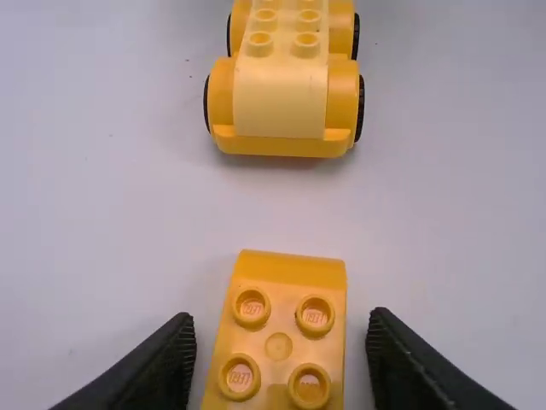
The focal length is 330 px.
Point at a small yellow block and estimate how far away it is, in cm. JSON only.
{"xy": [277, 346], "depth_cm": 7.9}
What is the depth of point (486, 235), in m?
0.12
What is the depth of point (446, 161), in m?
0.14
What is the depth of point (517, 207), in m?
0.12
